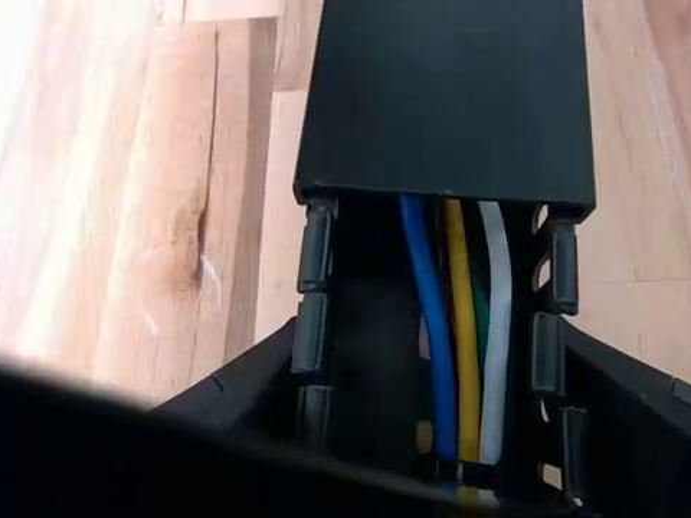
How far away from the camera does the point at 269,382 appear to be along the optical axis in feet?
0.246

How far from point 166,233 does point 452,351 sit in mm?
91

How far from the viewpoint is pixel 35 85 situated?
0.549ft

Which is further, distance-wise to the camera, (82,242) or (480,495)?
(82,242)

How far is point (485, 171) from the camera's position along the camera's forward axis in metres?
0.076

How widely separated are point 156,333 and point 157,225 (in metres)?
0.032

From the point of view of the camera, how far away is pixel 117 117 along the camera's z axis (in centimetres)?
15.8

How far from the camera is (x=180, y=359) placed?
128mm

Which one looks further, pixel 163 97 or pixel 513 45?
pixel 163 97

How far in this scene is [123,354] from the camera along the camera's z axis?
131 mm

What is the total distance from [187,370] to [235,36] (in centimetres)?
11.0

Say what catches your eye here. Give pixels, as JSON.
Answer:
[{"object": "cables", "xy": [464, 346]}]

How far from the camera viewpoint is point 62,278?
0.465 ft

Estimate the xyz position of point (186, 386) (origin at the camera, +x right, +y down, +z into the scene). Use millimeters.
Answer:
(-41, 33, 125)

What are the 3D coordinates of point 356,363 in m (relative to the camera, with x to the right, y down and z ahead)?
(0.003, 0.022, 0.100)

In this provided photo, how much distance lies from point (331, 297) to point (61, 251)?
0.102 metres

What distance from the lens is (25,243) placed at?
0.484ft

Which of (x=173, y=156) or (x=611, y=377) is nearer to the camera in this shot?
(x=611, y=377)
